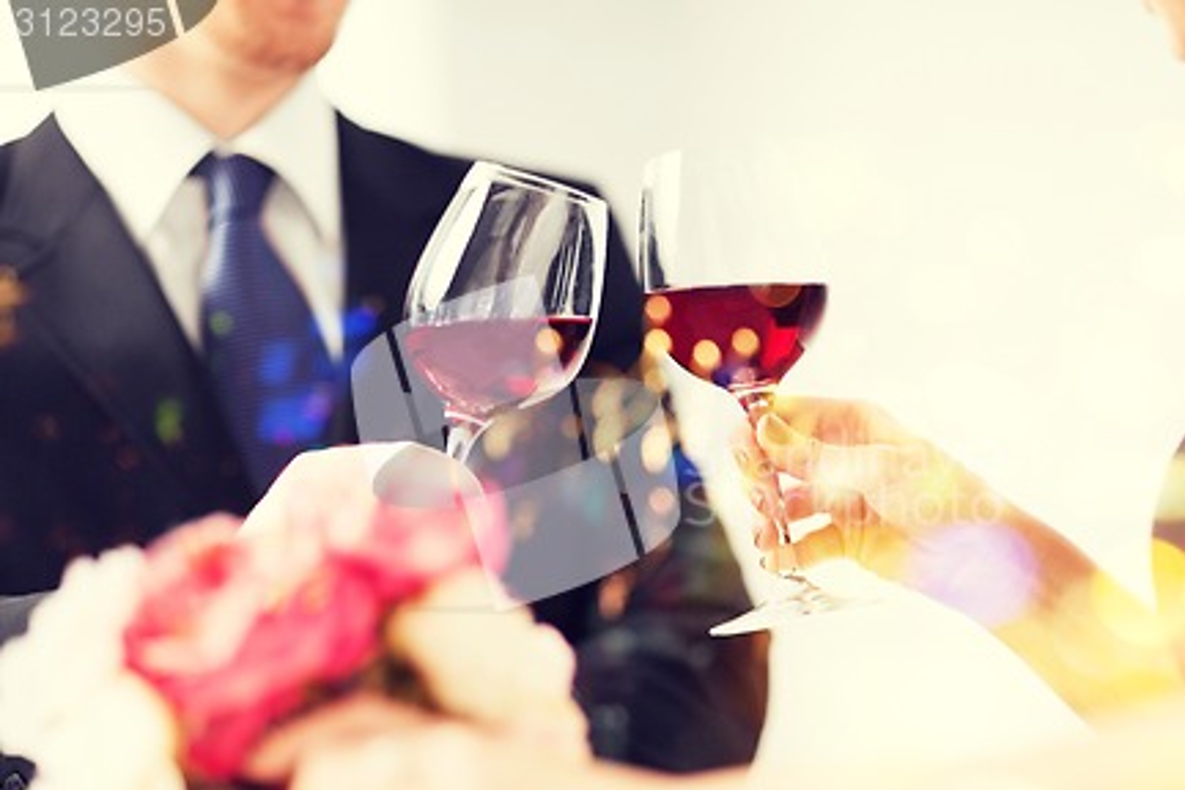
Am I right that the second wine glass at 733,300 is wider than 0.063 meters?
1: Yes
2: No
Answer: 1
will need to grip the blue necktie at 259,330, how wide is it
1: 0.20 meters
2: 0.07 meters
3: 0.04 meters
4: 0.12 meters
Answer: 2
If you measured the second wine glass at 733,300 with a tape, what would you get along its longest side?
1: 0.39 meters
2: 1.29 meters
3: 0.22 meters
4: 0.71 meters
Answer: 3
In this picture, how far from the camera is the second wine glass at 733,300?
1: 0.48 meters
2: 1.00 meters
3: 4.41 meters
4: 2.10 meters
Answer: 2
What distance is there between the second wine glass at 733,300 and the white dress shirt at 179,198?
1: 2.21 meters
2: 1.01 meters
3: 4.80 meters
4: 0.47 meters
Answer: 4
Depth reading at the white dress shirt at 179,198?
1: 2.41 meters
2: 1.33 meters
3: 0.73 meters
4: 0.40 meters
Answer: 2
